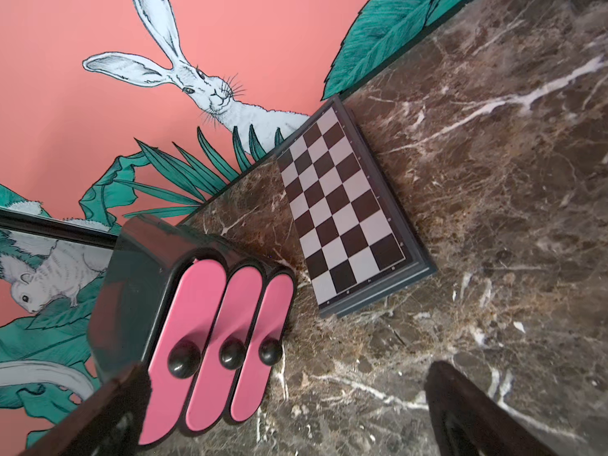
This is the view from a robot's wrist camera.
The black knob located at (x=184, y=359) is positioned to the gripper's left.
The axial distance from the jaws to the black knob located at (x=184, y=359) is 119mm.
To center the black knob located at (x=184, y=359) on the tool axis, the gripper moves 99mm left and 148mm down.
